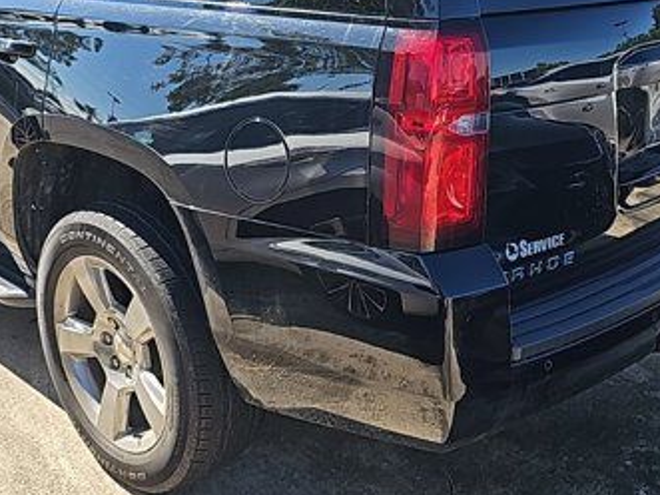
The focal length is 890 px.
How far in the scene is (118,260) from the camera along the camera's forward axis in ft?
8.40

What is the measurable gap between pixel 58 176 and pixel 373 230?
1355 mm

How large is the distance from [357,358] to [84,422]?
4.09 feet

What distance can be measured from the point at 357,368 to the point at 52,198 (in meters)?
1.34

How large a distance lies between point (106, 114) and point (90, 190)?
472 millimetres

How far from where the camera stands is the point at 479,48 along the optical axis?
1.87 meters

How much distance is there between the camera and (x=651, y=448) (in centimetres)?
303

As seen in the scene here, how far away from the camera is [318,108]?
77.8 inches

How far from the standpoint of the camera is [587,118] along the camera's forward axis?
82.5 inches

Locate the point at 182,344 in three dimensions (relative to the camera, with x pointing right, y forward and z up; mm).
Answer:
(-399, 2440, -258)

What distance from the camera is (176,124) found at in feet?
7.41

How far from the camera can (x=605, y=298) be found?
2.25 meters

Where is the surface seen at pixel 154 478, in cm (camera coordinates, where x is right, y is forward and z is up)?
(-52, 269, -67)

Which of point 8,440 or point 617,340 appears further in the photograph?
point 8,440

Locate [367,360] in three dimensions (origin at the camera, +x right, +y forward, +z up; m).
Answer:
(0.09, 2.07, -0.25)

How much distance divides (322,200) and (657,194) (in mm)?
983

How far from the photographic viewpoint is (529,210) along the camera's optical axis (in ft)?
6.74

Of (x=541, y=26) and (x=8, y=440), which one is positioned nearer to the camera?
(x=541, y=26)

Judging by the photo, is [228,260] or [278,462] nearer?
[228,260]

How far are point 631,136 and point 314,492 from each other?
144 cm

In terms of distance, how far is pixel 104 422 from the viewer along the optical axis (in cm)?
285
